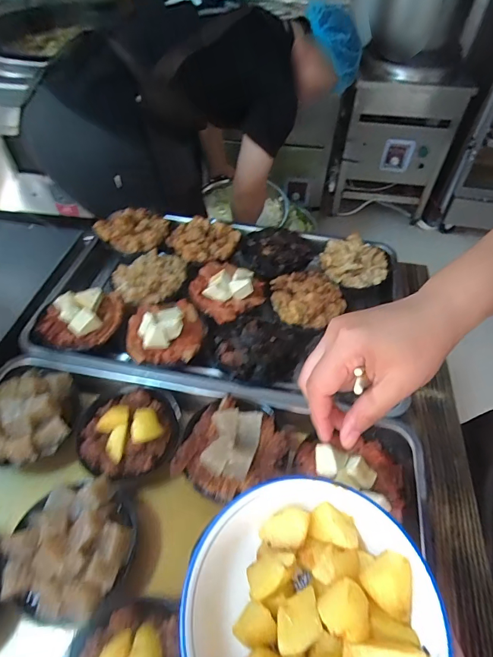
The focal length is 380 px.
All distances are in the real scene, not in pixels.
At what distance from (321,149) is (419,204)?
670 millimetres

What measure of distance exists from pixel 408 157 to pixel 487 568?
1.99 m

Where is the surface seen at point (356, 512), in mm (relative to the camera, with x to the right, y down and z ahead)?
(81, 136, 282)

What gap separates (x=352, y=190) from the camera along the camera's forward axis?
6.990 ft

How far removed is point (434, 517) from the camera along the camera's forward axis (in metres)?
0.48

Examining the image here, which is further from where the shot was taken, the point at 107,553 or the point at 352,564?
the point at 107,553

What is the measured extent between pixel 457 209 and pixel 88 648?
2.30 m

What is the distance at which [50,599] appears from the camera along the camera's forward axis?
373 millimetres

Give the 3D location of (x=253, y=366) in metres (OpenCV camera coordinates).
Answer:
(0.011, 0.055, 0.548)

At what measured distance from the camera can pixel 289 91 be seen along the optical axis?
3.571ft

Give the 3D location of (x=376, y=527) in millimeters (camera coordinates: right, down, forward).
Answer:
(94, 143, 273)

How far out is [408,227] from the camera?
2.38 m

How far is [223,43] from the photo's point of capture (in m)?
0.88

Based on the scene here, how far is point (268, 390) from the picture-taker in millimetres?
546

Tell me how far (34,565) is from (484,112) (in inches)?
89.42

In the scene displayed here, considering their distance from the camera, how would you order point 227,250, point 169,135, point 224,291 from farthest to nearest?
point 169,135 > point 227,250 > point 224,291

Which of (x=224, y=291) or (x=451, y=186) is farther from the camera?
(x=451, y=186)

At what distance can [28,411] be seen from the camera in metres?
0.48

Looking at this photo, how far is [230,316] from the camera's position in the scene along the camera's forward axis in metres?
0.62

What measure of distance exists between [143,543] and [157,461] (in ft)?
0.33

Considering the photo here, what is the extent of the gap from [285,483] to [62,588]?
271 mm

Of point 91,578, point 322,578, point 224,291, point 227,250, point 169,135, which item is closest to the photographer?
point 322,578

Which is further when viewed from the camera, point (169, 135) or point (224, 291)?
point (169, 135)
